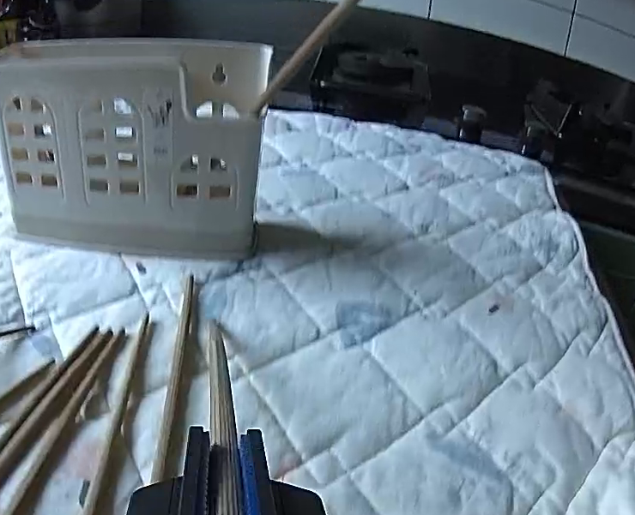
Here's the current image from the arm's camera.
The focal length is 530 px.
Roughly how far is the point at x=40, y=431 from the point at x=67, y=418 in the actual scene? Approximately 16 mm
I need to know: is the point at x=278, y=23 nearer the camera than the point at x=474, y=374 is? No
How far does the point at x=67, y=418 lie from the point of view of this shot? Approximately 233 mm
